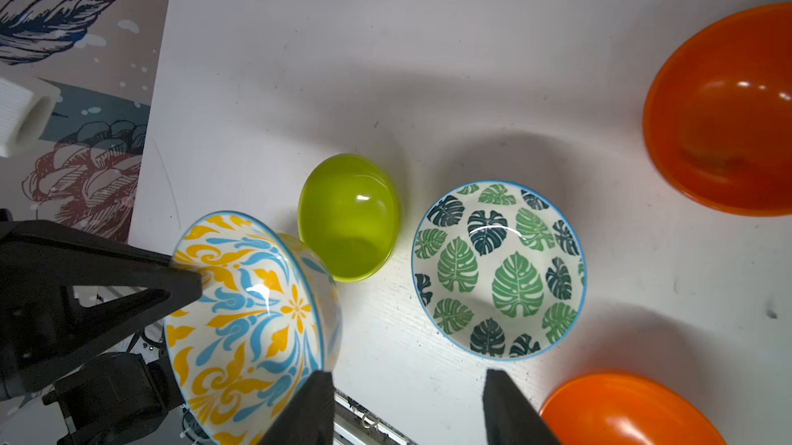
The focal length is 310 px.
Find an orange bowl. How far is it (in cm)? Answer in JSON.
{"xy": [746, 110], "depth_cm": 21.1}
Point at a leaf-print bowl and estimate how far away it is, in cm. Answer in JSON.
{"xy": [498, 268], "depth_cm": 25.7}
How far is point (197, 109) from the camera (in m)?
0.45
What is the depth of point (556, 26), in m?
0.27
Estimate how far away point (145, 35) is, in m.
0.52
